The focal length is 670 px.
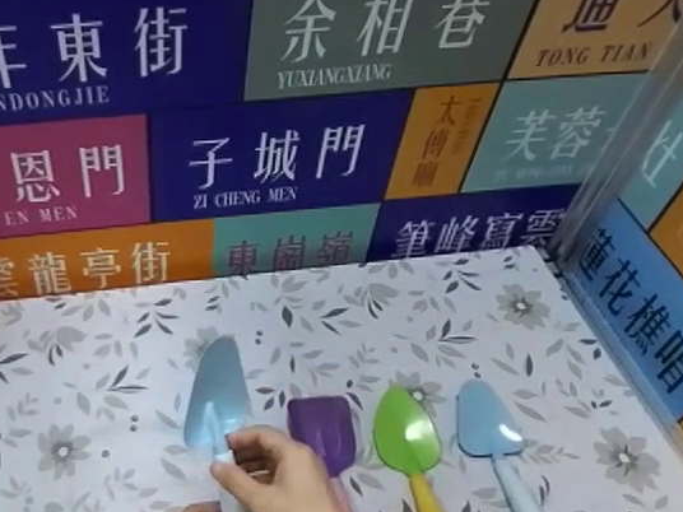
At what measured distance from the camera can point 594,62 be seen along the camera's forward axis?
0.88 meters

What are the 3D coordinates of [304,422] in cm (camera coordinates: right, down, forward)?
(-4.1, 18.9, 76.6)

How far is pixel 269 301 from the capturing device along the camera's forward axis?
2.958ft

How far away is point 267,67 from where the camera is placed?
2.431 feet

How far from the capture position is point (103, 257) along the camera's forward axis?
0.86 meters

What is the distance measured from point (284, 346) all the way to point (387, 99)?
0.32 metres

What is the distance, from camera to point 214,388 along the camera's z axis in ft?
1.70

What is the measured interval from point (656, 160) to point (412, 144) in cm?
29.6

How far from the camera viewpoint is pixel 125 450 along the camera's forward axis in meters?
0.71

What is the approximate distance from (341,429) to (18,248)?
1.520ft

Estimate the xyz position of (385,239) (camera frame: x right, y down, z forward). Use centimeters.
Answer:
(5.7, -2.2, 99.7)

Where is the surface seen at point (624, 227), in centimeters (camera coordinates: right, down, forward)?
(35.9, -3.3, 101.8)

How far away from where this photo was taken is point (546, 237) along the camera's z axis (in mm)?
1091

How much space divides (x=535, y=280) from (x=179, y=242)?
19.29 inches

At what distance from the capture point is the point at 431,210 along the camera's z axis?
39.02 inches

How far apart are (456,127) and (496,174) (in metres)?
0.12

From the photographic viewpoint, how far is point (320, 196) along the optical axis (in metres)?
0.90

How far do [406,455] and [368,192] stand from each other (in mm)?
340
